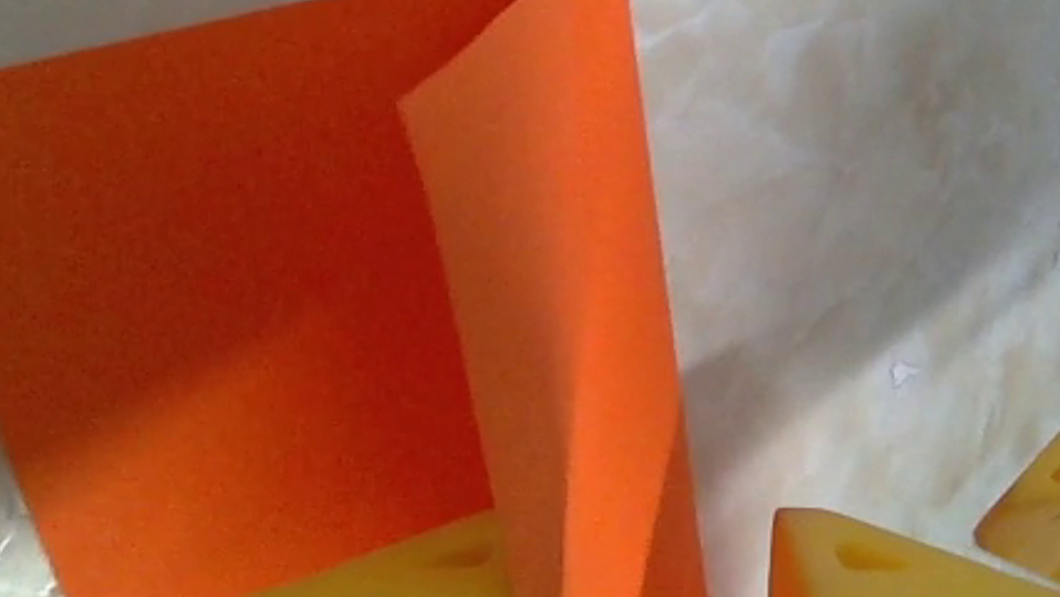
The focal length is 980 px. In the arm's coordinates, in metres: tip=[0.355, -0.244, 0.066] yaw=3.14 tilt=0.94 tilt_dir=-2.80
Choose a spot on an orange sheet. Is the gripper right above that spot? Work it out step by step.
Orange sheet: pixel (186, 229)
Going straight down, the gripper lands at: (355, 422)
Gap right in the picture ≈ -0.020 m
Gap up in the picture ≈ 0.029 m
Picture right, in the arm's axes = (cos(yaw), sin(yaw)) = (cos(3.14), sin(3.14)) = (-1.000, 0.002)
Picture up, in the arm's axes = (-sin(yaw), cos(yaw)) = (-0.002, -1.000)
Move = gap right * picture right + gap up * picture up = -0.020 * (-1.000, 0.002) + 0.029 * (-0.002, -1.000) = (0.020, -0.029) m
New position = tip + move = (0.355, -0.244) + (0.020, -0.029) = (0.375, -0.273) m
Distance to move = sqrt(0.020^2 + (-0.029)^2) = 0.035 m
Lined up (within 0.02 m)? 0.035 >= 0.02, so no
